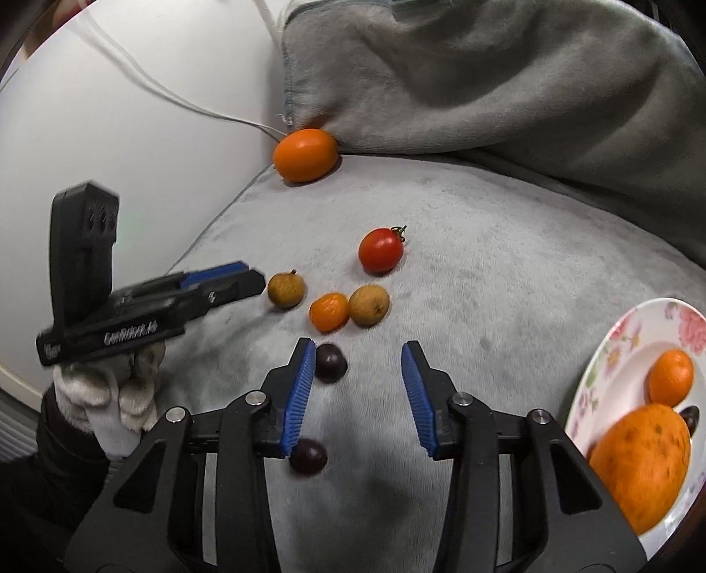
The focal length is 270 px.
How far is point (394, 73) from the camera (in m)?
0.221
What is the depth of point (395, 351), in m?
0.164
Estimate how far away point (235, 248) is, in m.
0.272
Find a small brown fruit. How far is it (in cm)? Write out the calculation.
Pixel: (369, 303)
Edges: (351, 318), (386, 291)
Apparent size = sqrt((386 - 351)^2 + (318 - 291)^2) = 44 px
Actual size: about 2.8 cm
Distance = focal length * actual size / apparent size = 270 * 2.8 / 44 = 17.2 cm
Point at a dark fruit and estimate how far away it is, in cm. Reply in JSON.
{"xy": [307, 458], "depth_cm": 12.2}
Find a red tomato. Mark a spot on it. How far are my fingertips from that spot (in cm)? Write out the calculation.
Where the fingertips would meet: at (357, 353), depth: about 12.9 cm
Red tomato: at (381, 249), depth: about 18.8 cm
Ahead = object depth - fingertip depth = 18.8 - 12.9 = 5.9 cm
Right of the fingertips: about 1.7 cm
Down from the fingertips: about -5.6 cm
Distance = sqrt(ahead^2 + right^2 + down^2) = sqrt(5.9^2 + 1.7^2 + (-5.6)^2) = 8.3 cm
